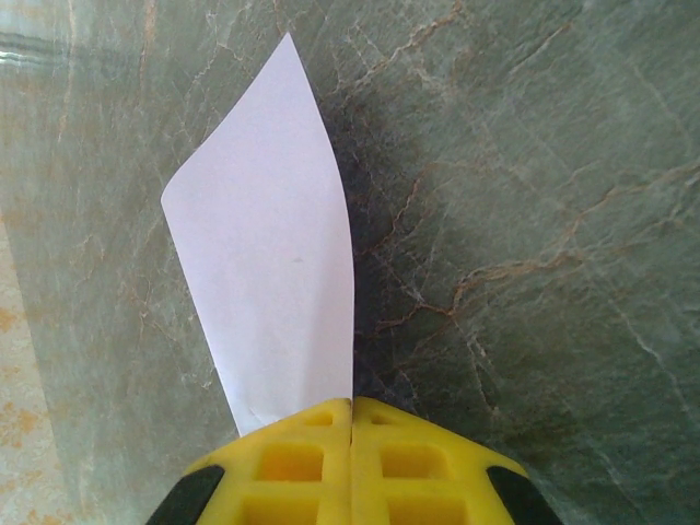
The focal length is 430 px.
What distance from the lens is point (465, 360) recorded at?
3.81 inches

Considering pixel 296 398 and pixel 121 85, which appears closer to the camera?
pixel 296 398

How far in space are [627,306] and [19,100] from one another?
50.0 cm

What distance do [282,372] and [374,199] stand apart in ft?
0.207

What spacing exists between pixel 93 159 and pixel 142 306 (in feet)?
0.331

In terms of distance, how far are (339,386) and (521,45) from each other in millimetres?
91

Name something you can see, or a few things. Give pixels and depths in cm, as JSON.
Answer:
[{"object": "paper", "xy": [279, 275], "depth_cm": 12.9}]

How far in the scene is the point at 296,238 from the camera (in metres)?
0.122

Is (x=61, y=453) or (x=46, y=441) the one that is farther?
(x=46, y=441)

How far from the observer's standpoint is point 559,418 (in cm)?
8.4

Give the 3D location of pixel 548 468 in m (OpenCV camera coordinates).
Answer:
(0.040, 0.043, 0.087)

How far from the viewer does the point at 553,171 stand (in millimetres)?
77

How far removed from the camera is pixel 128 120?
8.40 inches

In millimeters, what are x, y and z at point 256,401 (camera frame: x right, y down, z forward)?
(-34, 49, 146)

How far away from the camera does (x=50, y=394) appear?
0.516m

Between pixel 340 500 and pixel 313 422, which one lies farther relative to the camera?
pixel 313 422

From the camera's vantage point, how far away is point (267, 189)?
12.8cm

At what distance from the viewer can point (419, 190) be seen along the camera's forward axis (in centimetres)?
9.9
